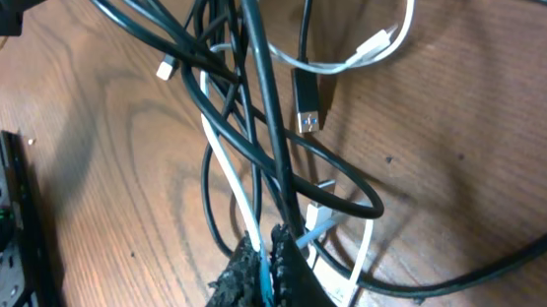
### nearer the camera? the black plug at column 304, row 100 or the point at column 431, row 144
point at column 431, row 144

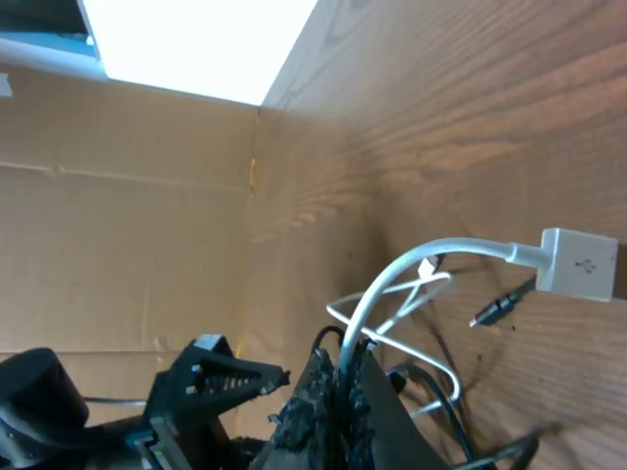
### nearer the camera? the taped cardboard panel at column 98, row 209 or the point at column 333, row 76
point at column 333, row 76

